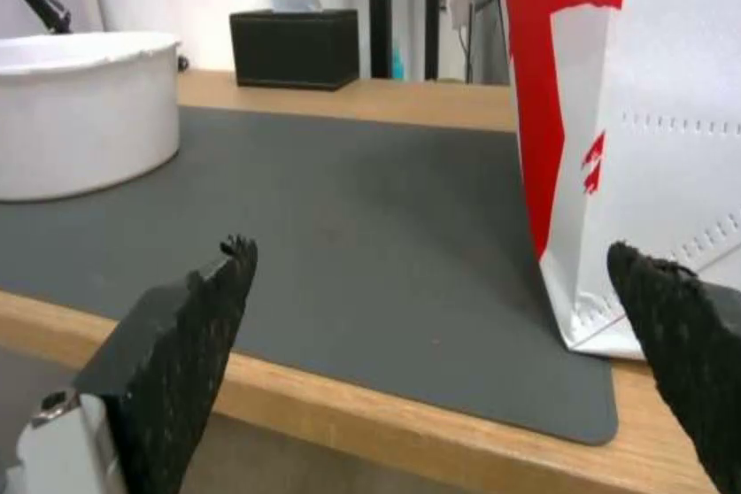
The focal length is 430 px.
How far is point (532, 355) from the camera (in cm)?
23.8
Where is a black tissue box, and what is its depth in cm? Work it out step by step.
Location: (308, 50)
Edge pixels: (234, 51), (358, 49)
Apparent size = sqrt((358 - 234)**2 + (51 - 49)**2) = 124 px
Actual size ~ 22.7 cm
Distance = focal length * actual size / apparent size = 430 * 22.7 / 124 = 78.7 cm
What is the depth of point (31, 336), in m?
0.295
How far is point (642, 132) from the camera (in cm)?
19.5
